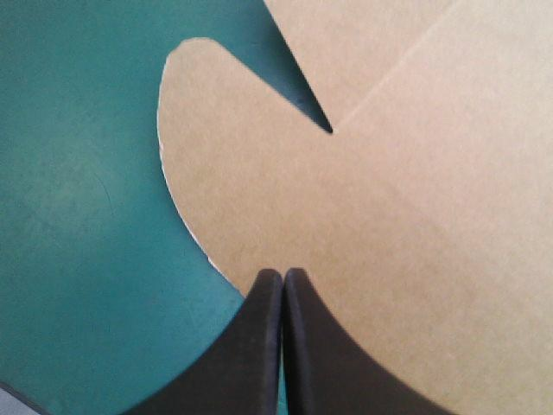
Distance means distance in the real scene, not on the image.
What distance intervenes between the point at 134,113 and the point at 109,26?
0.197 ft

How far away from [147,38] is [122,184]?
9.2 centimetres

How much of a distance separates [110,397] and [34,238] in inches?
3.92

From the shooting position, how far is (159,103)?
0.248 m

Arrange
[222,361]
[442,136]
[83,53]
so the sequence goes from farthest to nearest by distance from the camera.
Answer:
[83,53], [442,136], [222,361]

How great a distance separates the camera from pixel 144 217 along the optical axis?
9.69 inches

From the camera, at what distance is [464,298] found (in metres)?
0.205

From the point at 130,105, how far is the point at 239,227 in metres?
0.102

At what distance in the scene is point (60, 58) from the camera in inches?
10.53

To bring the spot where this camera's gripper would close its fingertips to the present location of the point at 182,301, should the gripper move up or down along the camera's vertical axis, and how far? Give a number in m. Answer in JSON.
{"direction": "down", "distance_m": 0.031}

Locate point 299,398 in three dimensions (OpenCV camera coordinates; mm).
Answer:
(4, 32, 66)

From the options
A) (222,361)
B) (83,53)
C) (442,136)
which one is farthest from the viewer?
(83,53)

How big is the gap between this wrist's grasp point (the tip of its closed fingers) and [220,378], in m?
0.054

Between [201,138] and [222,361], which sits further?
[201,138]

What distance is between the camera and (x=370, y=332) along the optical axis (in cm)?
21.0

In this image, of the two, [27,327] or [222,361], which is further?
[27,327]

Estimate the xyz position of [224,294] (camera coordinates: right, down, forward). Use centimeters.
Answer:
(-2.9, 5.9, 23.5)

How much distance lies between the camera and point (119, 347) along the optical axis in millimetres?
236

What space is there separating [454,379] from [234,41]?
21.5 cm

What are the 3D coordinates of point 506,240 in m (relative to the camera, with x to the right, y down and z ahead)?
(0.111, 0.026, 0.208)

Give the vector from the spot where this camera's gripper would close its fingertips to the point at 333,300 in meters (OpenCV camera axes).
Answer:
(0.027, 0.025, 0.093)

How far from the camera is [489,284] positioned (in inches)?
8.06

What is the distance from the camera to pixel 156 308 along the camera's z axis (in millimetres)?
237

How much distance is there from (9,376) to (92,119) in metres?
0.152

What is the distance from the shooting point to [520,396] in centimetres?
19.5

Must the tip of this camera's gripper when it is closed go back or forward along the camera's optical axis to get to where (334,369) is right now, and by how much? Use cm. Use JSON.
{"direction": "back", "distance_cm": 5.0}
